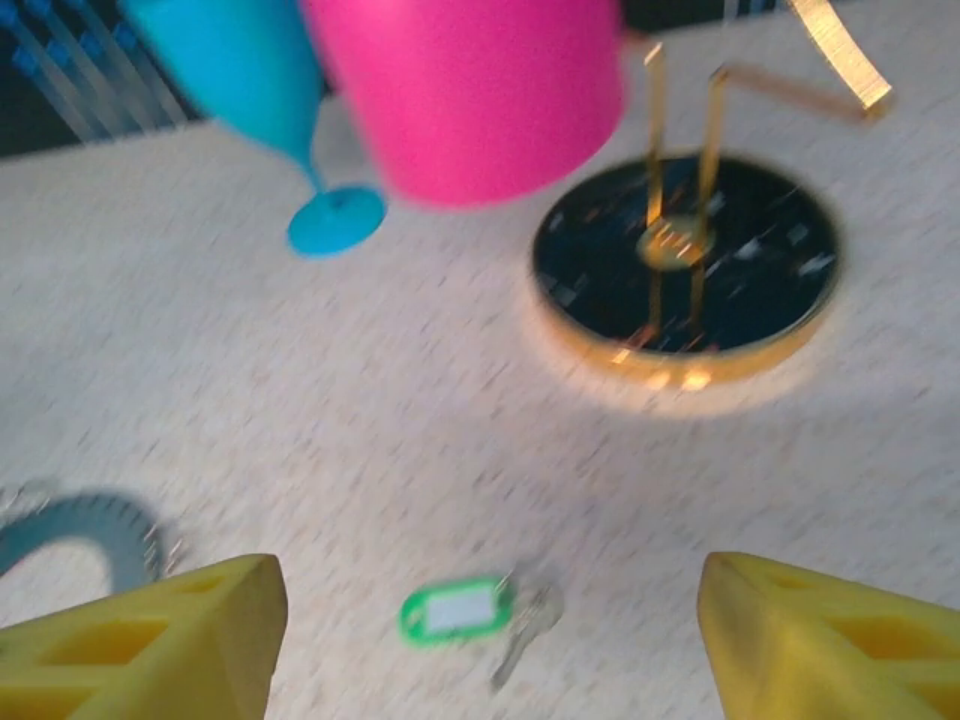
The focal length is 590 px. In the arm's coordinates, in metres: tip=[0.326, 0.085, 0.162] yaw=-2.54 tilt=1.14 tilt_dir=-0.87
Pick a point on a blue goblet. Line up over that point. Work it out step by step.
Blue goblet: at (237, 56)
Where the gripper would land: (585, 716)
Gap right in the image: about -0.127 m
Gap up in the image: about 0.271 m
Image right, in the arm's axes = (cos(yaw), sin(yaw)) = (cos(-2.54), sin(-2.54)) = (-0.824, -0.566)
Image up, in the arm's axes = (-sin(yaw), cos(yaw)) = (0.566, -0.824)
Move = gap right * image right + gap up * image up = -0.127 * (-0.824, -0.566) + 0.271 * (0.566, -0.824) = (0.258, -0.151) m
Target = tip + move = (0.326, 0.085) + (0.258, -0.151) = (0.584, -0.066) m
Length of the move = sqrt(0.258^2 + (-0.151)^2) = 0.299 m
Lined up already (within 0.02 m)? 0.299 >= 0.02, so no
